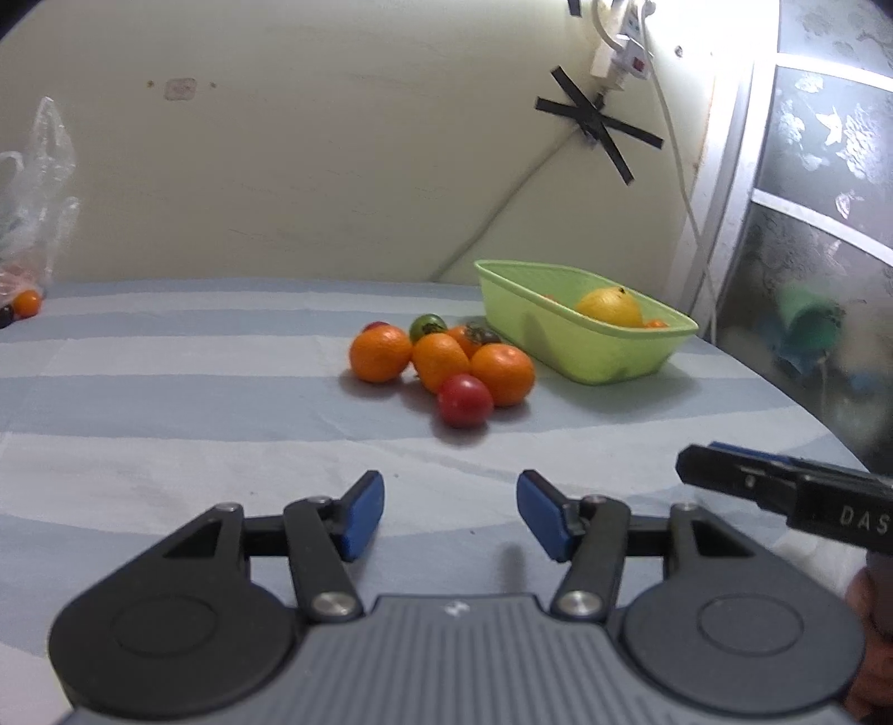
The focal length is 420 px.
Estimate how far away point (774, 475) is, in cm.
12.3
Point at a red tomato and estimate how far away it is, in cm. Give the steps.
Location: (463, 399)
Endpoints: (437, 400), (493, 400)
Apparent size = 493 - 437 = 56 px
Real size ≈ 3.0 cm
Depth = focal length × real size / apparent size = 420 × 3.0 / 56 = 22.5 cm
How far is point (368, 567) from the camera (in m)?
0.140
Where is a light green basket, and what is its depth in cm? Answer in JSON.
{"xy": [590, 351], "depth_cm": 28.2}
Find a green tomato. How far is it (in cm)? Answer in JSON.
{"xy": [429, 320], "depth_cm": 29.0}
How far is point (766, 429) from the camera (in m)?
0.300
